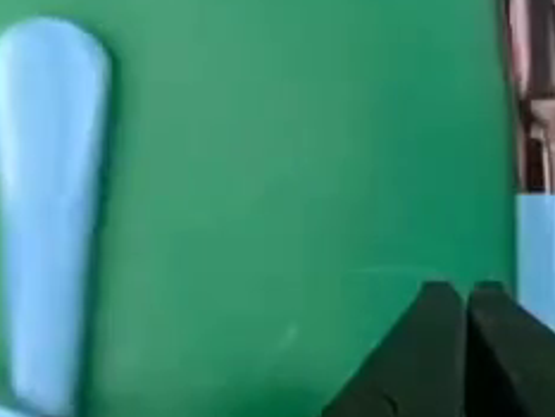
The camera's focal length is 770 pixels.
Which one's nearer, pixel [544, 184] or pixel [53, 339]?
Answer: pixel [544, 184]
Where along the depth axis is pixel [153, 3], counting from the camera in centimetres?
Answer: ~14.2 cm
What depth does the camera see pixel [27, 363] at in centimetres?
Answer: ~14.9 cm
